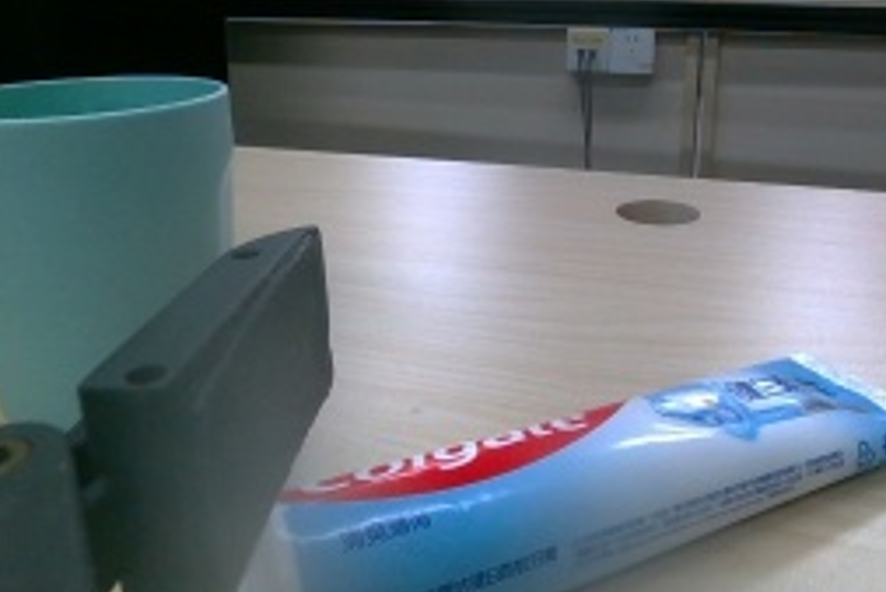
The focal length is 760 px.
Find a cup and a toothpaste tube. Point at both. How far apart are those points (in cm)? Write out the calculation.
Cup: pixel (71, 166), depth ≈ 19.4 cm
Toothpaste tube: pixel (443, 537), depth ≈ 15.1 cm
Difference across the image ≈ 12.7 cm
Depth difference = 19.4 − 15.1 = 4.3 cm
Total distance = √(difference across the image² + depth difference²) = √(12.7² + 4.3²) = 13.4 cm
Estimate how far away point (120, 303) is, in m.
0.21
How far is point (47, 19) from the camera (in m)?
1.28
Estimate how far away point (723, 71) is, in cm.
144.5
